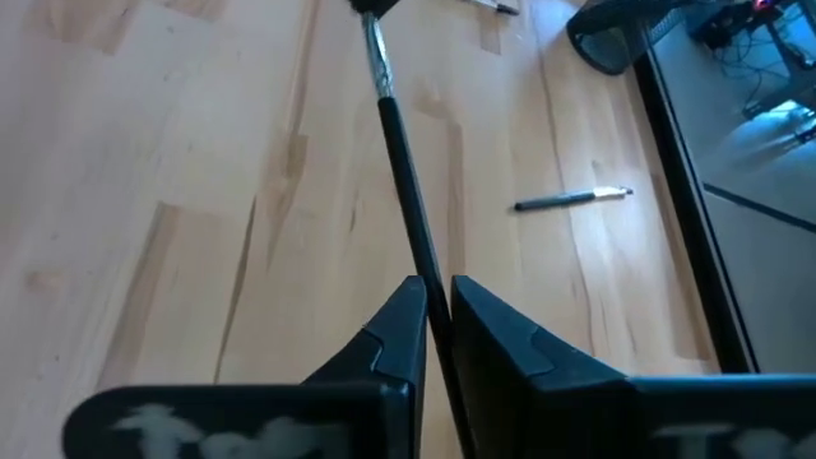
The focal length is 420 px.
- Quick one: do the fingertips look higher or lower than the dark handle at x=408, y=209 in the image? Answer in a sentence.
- In the image, the fingertips appear lower than the dark handle at x=408, y=209.
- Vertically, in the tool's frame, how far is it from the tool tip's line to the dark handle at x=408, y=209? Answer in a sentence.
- Viewed through the wrist-mounted camera, the dark handle at x=408, y=209 is displaced vertically from the gripper's boresight by 0.020 m up.
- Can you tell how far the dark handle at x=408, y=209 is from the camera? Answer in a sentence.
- The dark handle at x=408, y=209 appears at a camera distance of 0.113 m.
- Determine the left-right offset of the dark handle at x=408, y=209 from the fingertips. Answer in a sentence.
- Relative to the jaws, the side-to-side position of the dark handle at x=408, y=209 is 0.010 m left.
